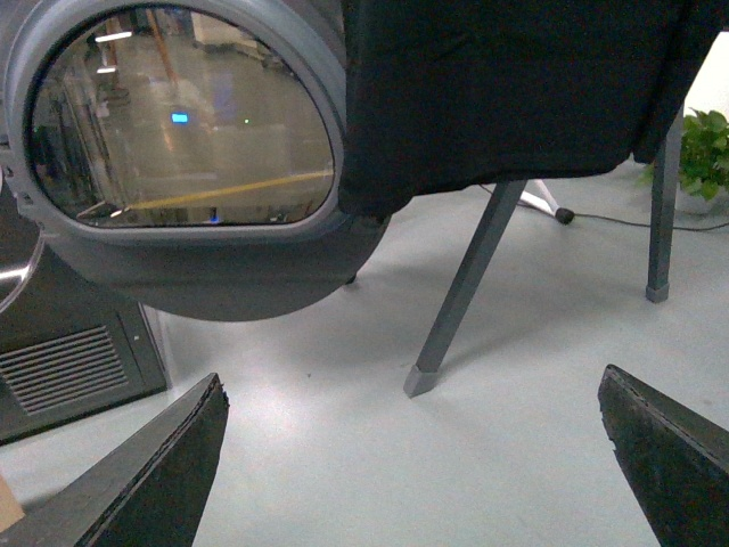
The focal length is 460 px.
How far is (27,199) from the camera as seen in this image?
54.6 centimetres

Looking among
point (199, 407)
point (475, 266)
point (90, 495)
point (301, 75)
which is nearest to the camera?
point (90, 495)

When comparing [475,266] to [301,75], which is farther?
[475,266]

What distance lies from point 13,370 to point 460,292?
76.9 centimetres

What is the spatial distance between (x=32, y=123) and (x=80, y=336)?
430 mm

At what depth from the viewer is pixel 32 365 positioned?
2.561 feet

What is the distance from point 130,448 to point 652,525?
3.70 inches

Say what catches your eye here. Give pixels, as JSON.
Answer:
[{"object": "potted plant", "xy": [706, 148]}]

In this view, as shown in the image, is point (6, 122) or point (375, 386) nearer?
point (6, 122)

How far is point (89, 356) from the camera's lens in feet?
2.68

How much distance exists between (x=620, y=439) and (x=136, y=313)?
862 mm

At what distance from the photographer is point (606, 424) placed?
0.10 metres

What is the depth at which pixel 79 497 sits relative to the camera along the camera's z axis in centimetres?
6.5

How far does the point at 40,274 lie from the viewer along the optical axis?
0.71 metres

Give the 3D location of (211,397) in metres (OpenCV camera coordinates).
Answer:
(-0.031, 0.024, 0.091)

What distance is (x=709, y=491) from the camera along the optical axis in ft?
0.23

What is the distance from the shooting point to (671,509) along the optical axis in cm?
7.9

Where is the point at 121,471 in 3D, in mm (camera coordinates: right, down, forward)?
(-38, 30, 70)
